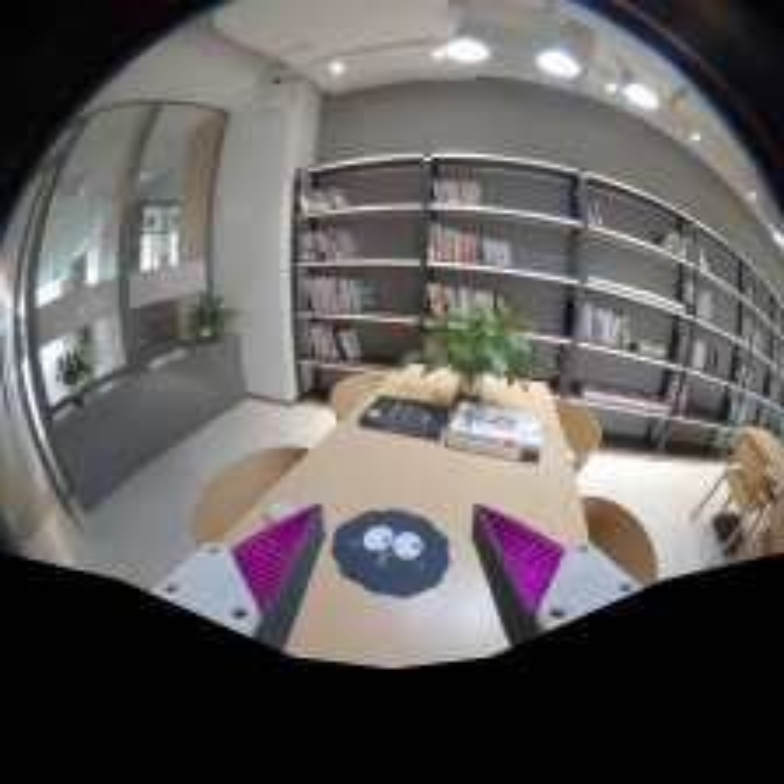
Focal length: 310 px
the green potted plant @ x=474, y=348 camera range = 915 mm
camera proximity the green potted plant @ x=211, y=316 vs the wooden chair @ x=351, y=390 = The wooden chair
